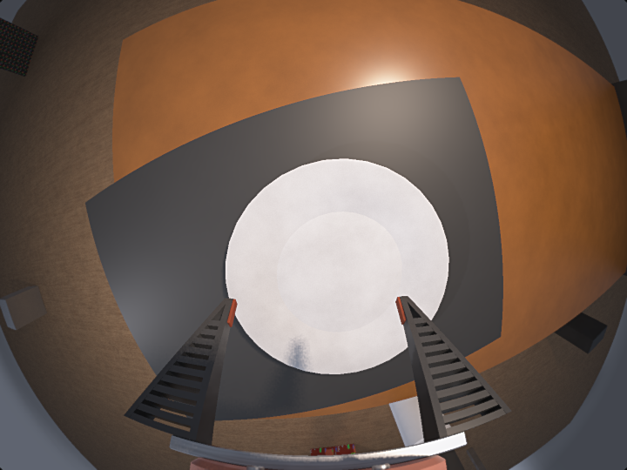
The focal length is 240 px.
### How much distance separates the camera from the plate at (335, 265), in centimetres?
about 23.4 cm

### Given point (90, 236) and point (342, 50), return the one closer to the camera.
point (342, 50)

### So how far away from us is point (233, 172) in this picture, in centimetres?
about 22.2 cm

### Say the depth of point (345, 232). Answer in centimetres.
about 23.0 cm

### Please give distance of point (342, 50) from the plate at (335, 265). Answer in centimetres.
about 22.7 cm

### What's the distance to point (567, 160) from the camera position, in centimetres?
about 22.6 cm

